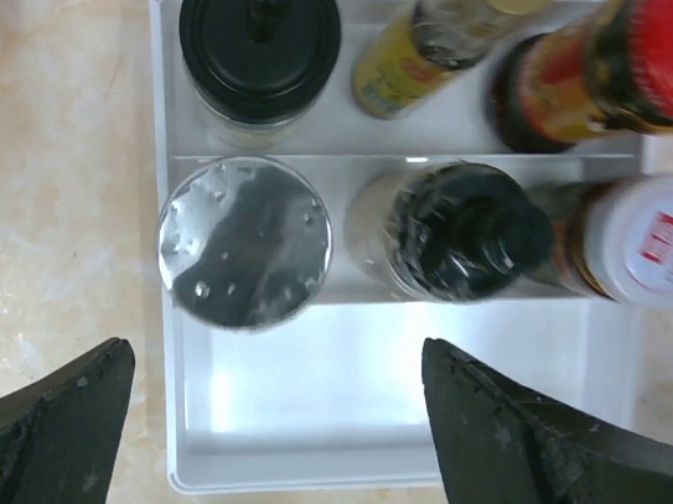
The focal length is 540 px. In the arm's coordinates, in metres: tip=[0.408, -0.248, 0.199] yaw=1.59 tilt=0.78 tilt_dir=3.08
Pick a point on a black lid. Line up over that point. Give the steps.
Black lid: at (257, 27)
Where the gripper would land: (269, 333)
Error right in the image ≈ -0.003 m
Error up in the image ≈ 0.101 m
Image right, in the arm's axes = (cos(yaw), sin(yaw)) = (cos(1.59), sin(1.59)) = (-0.019, 1.000)
Image up, in the arm's axes = (-sin(yaw), cos(yaw)) = (-1.000, -0.019)
Move = error right × image right + error up × image up = -0.003 × (-0.019, 1.000) + 0.101 × (-1.000, -0.019) = (-0.101, -0.005) m
Goal = tip + move = (0.408, -0.248) + (-0.101, -0.005) = (0.307, -0.253) m
Length of the move = √((-0.101)² + (-0.005)²) = 0.101 m
Lined up before moving (within 0.02 m)? 0.101 ≥ 0.02, so no
